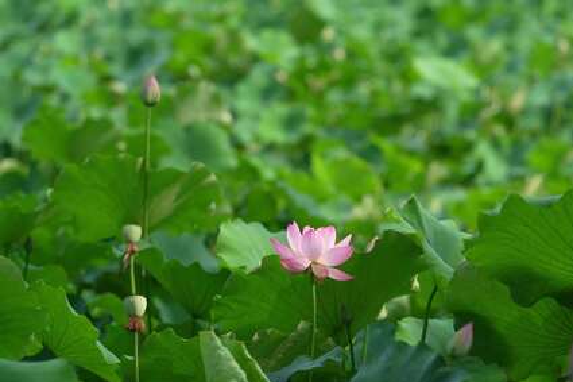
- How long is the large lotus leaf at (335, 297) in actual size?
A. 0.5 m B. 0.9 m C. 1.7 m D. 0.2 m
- A
